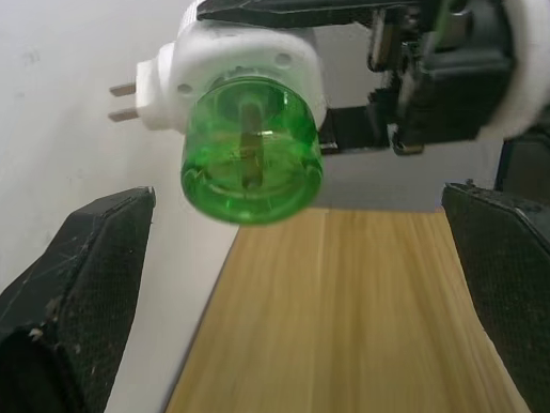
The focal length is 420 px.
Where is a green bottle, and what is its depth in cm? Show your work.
Pixel: (253, 167)
Edge pixels: (252, 77), (252, 224)
Apparent span = 224 - 77 = 147 px
Real span ~ 4.2 cm
Depth = focal length * real span / apparent span = 420 * 4.2 / 147 = 12.0 cm
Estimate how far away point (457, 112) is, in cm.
14.0
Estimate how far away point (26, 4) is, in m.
0.17
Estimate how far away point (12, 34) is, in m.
0.16
